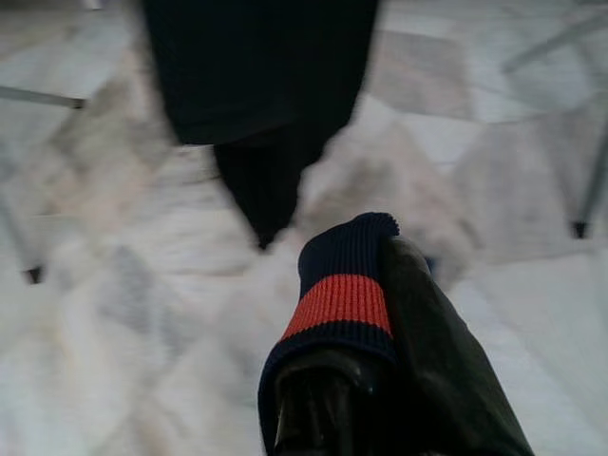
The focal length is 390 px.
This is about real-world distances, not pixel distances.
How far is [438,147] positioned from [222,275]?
533 millimetres

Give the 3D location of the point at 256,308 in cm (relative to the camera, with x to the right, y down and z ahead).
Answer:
(-8.9, 16.4, 73.6)

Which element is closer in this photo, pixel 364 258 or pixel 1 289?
pixel 364 258

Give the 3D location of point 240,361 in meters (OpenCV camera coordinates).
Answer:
(-0.114, 0.253, 0.696)

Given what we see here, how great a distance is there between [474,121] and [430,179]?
0.182 metres

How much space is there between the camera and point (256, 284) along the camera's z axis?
75.5 centimetres

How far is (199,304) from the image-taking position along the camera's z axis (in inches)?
29.49

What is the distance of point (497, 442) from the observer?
0.077 m

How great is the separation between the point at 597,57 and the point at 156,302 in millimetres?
1123

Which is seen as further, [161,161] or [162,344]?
[161,161]

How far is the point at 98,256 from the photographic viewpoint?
803 millimetres

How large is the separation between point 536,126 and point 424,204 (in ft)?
1.044

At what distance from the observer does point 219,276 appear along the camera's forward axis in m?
0.767

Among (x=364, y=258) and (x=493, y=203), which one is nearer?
(x=364, y=258)

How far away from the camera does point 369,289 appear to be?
6.7 centimetres

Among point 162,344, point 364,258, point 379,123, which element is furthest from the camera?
point 379,123

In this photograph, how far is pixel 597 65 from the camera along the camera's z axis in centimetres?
87.8

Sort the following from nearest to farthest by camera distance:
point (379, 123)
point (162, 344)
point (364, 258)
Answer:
point (364, 258)
point (162, 344)
point (379, 123)

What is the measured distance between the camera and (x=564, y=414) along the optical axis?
0.606 meters

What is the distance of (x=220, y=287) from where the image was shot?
0.759 meters

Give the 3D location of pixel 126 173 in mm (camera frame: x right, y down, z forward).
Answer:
(-404, -113, 872)

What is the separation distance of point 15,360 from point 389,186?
0.824 m

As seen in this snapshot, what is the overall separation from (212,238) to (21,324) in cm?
41.9
